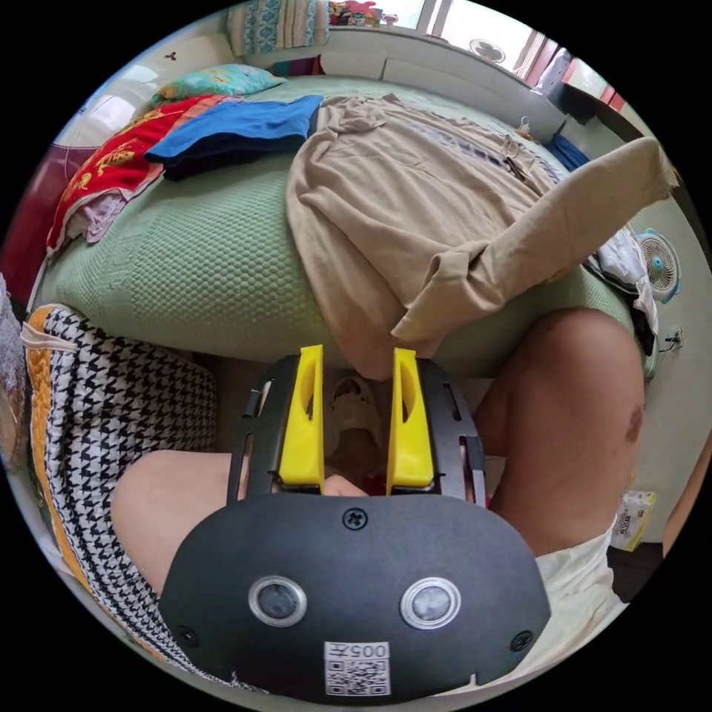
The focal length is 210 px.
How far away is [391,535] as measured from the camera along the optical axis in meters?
0.043
